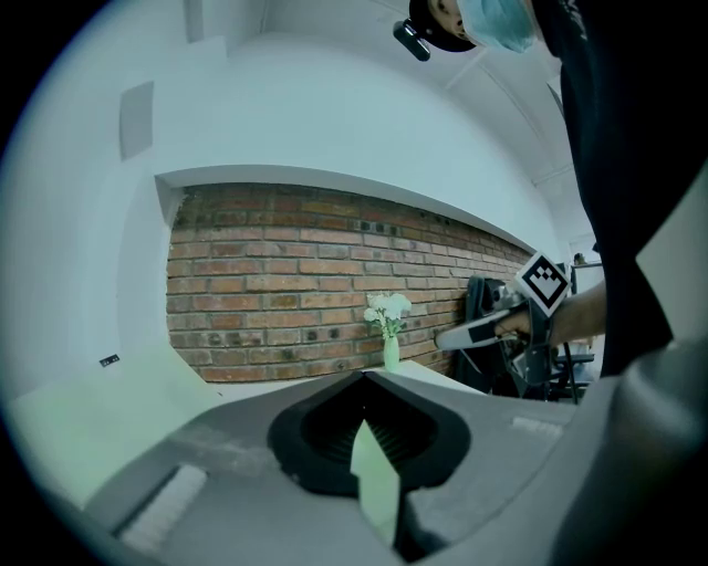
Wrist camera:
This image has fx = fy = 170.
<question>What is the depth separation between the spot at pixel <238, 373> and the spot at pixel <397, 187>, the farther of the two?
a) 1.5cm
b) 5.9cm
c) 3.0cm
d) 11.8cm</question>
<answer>d</answer>
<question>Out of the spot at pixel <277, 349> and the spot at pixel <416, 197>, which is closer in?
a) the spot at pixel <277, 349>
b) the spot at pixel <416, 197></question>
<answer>a</answer>
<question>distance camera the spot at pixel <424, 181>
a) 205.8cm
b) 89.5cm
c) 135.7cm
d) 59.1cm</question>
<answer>d</answer>
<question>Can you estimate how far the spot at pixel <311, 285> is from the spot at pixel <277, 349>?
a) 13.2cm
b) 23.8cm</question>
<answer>b</answer>
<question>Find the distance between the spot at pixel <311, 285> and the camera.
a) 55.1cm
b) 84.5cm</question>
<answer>a</answer>
